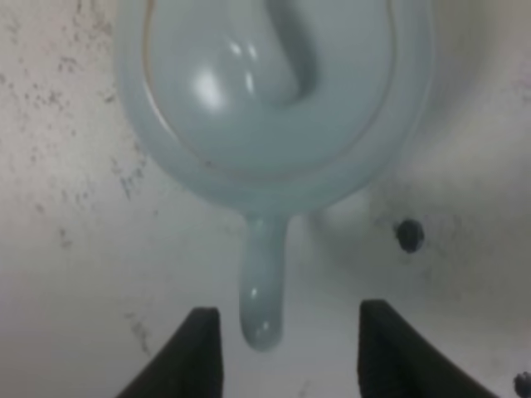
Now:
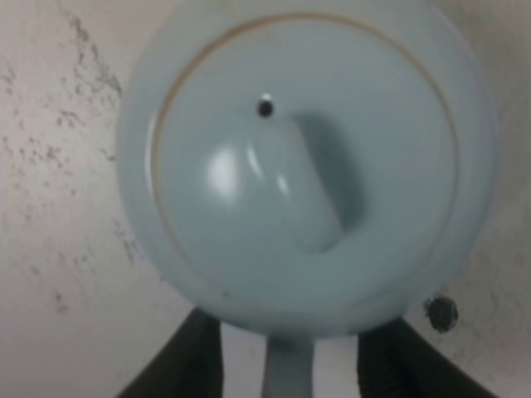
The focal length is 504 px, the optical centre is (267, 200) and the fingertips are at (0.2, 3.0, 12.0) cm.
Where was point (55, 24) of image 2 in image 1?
out of view
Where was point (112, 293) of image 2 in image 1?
[111, 227]
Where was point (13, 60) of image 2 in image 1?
[18, 11]
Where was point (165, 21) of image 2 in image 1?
out of view
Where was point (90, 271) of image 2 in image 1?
[90, 207]
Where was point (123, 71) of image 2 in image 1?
[113, 12]
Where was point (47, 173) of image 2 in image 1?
[50, 116]
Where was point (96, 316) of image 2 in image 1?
[97, 249]
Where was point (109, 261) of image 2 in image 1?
[107, 197]
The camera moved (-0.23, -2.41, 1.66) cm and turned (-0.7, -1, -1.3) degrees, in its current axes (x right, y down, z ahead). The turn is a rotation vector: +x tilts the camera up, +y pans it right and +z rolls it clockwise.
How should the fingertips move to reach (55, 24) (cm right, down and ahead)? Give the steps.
Same point in image 1: out of view, so can't triangulate
Estimated depth ≈ 14.9 cm
Right of the camera = (x - centre x) · depth / focal length = (55 - 267) · 14.9 / 504 = -6.3 cm
Down from the camera = (y - centre y) · depth / focal length = (24 - 200) · 14.9 / 504 = -5.2 cm
From the fingertips = (right, down, depth) - fingertips = (-6.3, -5.2, 14.9) - (0.2, 3.0, 12.0) = (-6.5, -8.2, 2.9) cm
Between the fingers? no
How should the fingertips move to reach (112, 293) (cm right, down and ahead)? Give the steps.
Same point in image 1: (111, 227)
Lens distortion: small
With the camera's turn undone = (111, 227) rotated by (0.7, 1, 1.3) degrees = (120, 217)
Shift in y = 217 - 293 = -76 px
Pixels from centre = 217 - 200 = 17 px
Depth = (focal length · move down - pixels from centre · move ahead) / shift = (504 · (-2.41) - 17 · 1.66) / (-76) = (-1214.64 - 28.22) / (-76) = -1242.86 / (-76) = 16.4 cm
Right of the camera = (x - centre x) · depth / focal length = (112 - 267) · 16.4 / 504 = -5.0 cm
Down from the camera = (y - centre y) · depth / focal length = (293 - 200) · 16.4 / 504 = 3.0 cm
From the fingertips = (right, down, depth) - fingertips = (-5.0, 3.0, 16.4) - (0.2, 3.0, 12.0) = (-5.2, 0.0, 4.4) cm
Between the fingers? no
